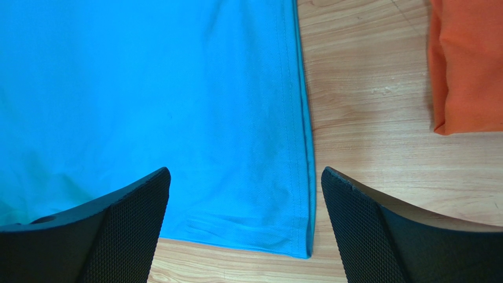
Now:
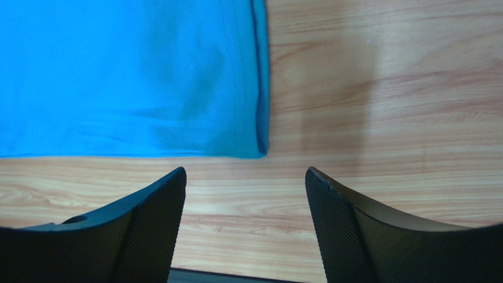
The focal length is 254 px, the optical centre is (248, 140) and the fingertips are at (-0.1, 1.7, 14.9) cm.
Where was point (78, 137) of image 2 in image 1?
[186, 228]
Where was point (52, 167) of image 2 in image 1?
[164, 251]
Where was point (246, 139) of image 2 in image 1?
[299, 246]
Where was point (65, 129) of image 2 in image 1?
[180, 224]
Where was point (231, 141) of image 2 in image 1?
[289, 246]
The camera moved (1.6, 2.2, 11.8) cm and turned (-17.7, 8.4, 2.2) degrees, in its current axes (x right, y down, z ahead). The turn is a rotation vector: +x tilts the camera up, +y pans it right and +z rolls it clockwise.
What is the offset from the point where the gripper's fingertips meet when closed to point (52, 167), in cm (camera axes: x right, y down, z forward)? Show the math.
Same point in image 1: (164, 251)
Lens distortion: small
Without the rotation = (164, 251) rotated by (17.7, -8.4, -2.2) degrees = (132, 173)
Shift in x = 132 - 52 = 80 px
Pixels from centre = 132 - 248 = -116 px
Depth = (focal length · move right - pixels from centre · move ahead) / shift = (254 · 1.6 - (-116) · 11.8) / 80 = (406.4 - (-1368.8)) / 80 = 1775.2 / 80 = 22.2 cm
Right of the camera ≈ -17.3 cm
Down from the camera ≈ 2.3 cm
From the fingertips = (right, down, depth) - fingertips = (-17.3, 2.3, 22.2) - (-0.1, 1.7, 14.9) = (-17.2, 0.6, 7.3) cm
Between the fingers? no
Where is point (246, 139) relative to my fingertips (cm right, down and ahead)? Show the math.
Same point in image 1: (299, 246)
Lens distortion: small
Without the rotation = (299, 246) rotated by (17.7, -8.4, -2.2) degrees = (261, 160)
Shift in y = 160 - 139 = 21 px
Pixels from centre = 160 - 140 = 20 px
Depth = (focal length · move down - pixels from centre · move ahead) / shift = (254 · 2.2 - 20 · 11.8) / 21 = (558.8 - 236) / 21 = 322.8 / 21 = 15.4 cm
Right of the camera = (x - centre x) · depth / focal length = (246 - 248) · 15.4 / 254 = -0.1 cm
Down from the camera = (y - centre y) · depth / focal length = (139 - 140) · 15.4 / 254 = -0.1 cm
From the fingertips = (right, down, depth) - fingertips = (-0.1, -0.1, 15.4) - (-0.1, 1.7, 14.9) = (0.0, -1.8, 0.5) cm
Between the fingers? no
